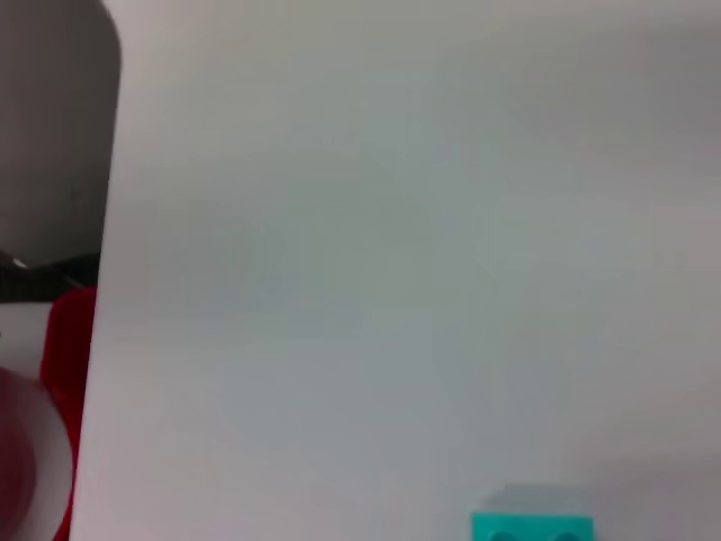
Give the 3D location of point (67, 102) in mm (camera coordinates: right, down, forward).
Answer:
(-320, -182, 736)

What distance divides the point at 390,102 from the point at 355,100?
1.2 centimetres

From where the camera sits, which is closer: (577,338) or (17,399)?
(577,338)

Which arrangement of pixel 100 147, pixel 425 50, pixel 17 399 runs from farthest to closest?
pixel 100 147, pixel 17 399, pixel 425 50

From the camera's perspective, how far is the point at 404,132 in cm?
23.8

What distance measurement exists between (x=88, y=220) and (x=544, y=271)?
0.884 m

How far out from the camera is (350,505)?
0.665ft

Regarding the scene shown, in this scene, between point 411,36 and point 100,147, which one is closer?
point 411,36

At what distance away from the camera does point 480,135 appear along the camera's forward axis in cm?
23.5

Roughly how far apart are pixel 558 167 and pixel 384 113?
6.2 centimetres

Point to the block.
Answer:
(530, 528)

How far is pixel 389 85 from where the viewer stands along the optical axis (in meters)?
0.244

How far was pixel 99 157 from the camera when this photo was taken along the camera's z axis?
842 mm

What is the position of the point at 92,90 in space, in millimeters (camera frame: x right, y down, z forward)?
(-291, -193, 731)

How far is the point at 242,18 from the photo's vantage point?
25.8cm

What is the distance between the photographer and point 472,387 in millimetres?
210

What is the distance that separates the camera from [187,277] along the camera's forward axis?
22.9cm

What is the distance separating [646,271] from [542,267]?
0.032 m
